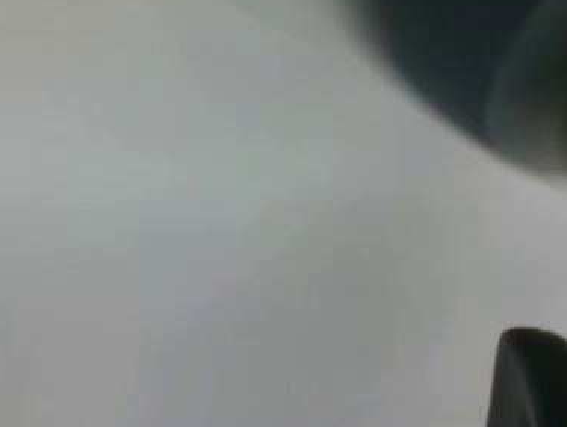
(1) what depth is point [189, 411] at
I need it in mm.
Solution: Looks like 392 mm.
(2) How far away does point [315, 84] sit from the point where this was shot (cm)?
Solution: Around 30.7 cm.
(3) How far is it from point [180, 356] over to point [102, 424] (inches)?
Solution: Close to 1.7 in.
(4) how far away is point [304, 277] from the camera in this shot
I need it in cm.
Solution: It's about 37.0 cm away.
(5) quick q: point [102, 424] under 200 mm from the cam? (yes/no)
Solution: No
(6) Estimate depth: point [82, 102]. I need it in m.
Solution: About 0.272 m.
